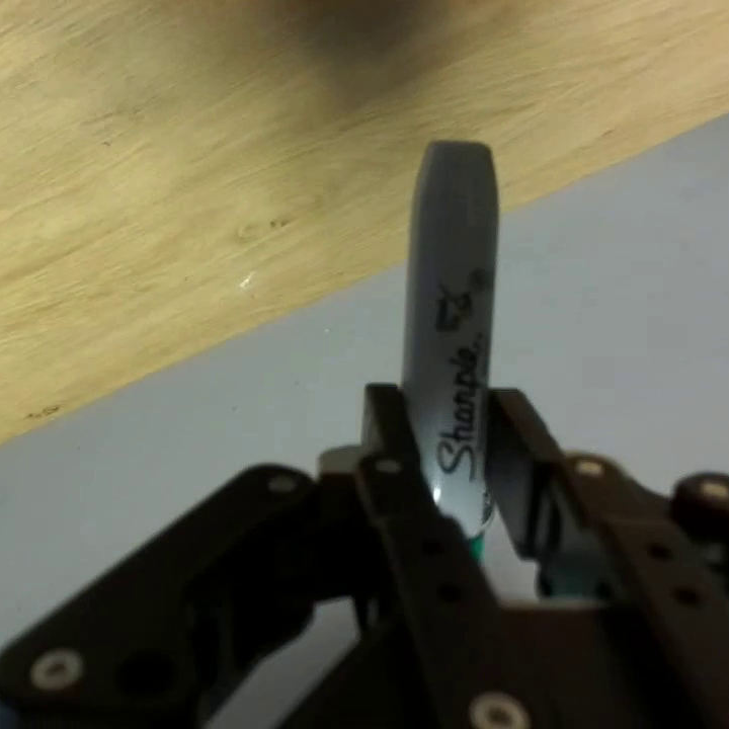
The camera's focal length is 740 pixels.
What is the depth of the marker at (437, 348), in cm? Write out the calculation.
Physical span ≈ 1.8 cm
Edge pixels: (404, 348), (491, 349)
Apparent span = √((491 - 404)² + (349 - 348)²) = 87 px
Depth = focal length · physical span / apparent span = 740 · 1.8 / 87 = 15.3 cm
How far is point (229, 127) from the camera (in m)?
0.387
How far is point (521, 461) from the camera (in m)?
0.140
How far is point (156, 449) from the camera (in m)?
0.966
